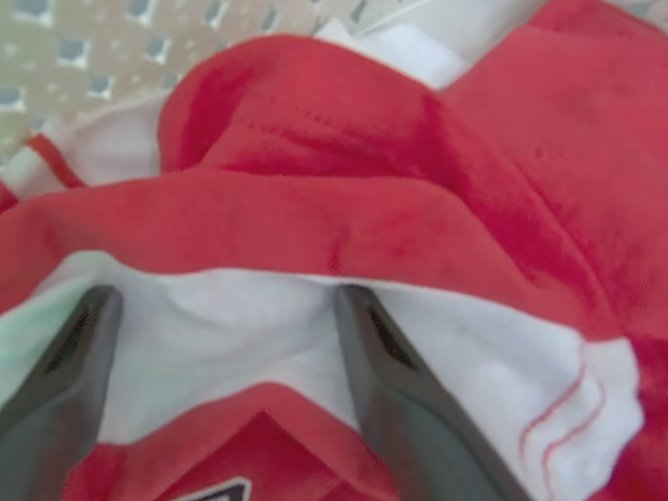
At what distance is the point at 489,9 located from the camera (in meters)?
0.15

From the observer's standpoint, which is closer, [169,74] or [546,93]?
[169,74]

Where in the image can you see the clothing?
[497,171]

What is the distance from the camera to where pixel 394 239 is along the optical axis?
107 mm

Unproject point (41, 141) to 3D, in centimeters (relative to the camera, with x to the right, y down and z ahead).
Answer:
(-5.9, -2.2, 9.7)

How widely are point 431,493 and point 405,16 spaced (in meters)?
0.12

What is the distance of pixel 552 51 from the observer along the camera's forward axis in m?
0.14

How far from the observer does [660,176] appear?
0.13m

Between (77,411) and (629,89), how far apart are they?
0.445 ft

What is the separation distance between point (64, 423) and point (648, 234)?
0.12 metres

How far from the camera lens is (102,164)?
4.34 inches

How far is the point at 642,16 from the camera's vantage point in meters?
0.15

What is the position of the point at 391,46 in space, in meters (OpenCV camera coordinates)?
(0.014, -0.053, 0.142)

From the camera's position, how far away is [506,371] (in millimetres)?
108

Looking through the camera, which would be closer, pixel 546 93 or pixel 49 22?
pixel 49 22

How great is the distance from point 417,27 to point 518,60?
2.7cm

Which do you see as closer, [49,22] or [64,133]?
[49,22]

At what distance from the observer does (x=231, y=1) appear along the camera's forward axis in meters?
0.10
